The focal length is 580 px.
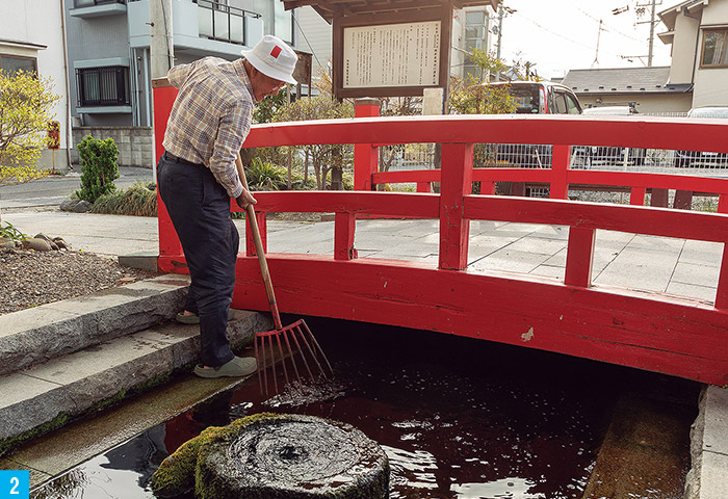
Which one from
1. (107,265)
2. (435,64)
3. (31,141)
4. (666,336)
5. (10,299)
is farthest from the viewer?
(435,64)

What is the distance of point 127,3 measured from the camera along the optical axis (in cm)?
1972

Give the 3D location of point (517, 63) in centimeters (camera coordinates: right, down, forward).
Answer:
(354, -428, 1339)

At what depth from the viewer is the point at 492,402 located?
123 inches

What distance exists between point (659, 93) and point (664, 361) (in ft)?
90.3

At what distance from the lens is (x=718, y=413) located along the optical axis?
7.95ft

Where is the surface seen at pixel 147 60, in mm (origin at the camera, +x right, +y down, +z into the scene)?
(-7480, -6511, 20016)

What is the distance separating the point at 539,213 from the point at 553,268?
1.36m

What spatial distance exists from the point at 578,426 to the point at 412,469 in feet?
3.20

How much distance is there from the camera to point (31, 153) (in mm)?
5059

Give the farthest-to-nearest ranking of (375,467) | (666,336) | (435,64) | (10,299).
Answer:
(435,64) → (10,299) → (666,336) → (375,467)

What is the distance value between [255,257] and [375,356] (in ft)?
3.40

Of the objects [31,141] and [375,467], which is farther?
[31,141]

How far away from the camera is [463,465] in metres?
2.49

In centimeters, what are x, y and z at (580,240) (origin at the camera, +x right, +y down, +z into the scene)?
(109, -4, 293)

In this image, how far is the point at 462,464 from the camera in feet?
8.19

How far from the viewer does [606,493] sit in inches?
88.4

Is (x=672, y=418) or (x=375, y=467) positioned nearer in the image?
(x=375, y=467)

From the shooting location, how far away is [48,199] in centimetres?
1113

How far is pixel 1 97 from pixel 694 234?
4.88 metres

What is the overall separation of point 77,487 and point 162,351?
104 centimetres

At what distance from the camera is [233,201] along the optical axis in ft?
14.1

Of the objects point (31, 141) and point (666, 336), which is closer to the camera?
point (666, 336)
